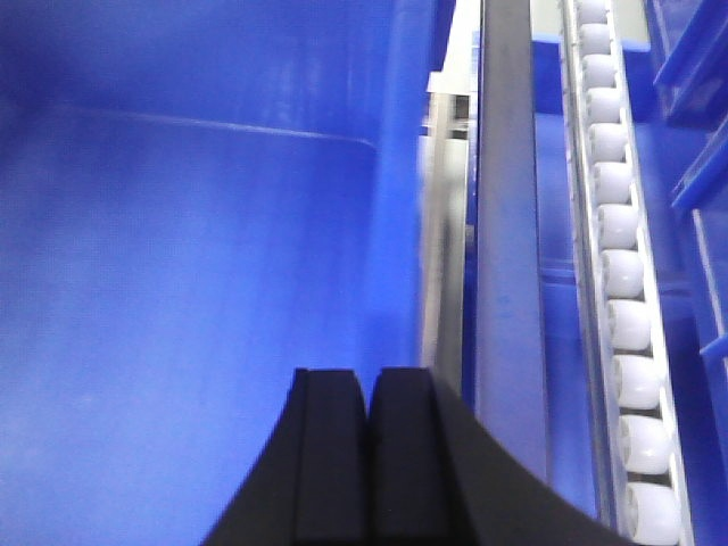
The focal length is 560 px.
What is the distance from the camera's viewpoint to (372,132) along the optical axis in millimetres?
393

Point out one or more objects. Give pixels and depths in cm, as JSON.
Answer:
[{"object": "white roller track", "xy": [620, 263], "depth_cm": 36.5}, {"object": "steel rail", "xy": [505, 228], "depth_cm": 33.8}]

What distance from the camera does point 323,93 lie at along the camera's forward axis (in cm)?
36.8

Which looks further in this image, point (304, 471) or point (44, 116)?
point (44, 116)

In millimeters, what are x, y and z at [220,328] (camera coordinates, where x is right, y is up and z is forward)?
(-82, -41, 323)

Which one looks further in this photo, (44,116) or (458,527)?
(44,116)

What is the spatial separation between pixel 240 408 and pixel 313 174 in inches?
6.45

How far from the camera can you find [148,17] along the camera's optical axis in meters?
0.34

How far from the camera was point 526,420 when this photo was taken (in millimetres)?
280

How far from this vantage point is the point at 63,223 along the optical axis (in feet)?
1.18

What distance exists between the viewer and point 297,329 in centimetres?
32.5

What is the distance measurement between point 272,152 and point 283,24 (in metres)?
0.09

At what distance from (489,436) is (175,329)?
262 mm

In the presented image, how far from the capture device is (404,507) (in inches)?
3.22

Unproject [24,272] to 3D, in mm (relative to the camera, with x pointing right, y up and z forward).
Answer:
(-203, -10, 341)

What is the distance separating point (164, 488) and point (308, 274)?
0.14 m

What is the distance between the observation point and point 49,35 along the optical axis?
0.36 m

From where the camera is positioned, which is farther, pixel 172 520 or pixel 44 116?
pixel 44 116
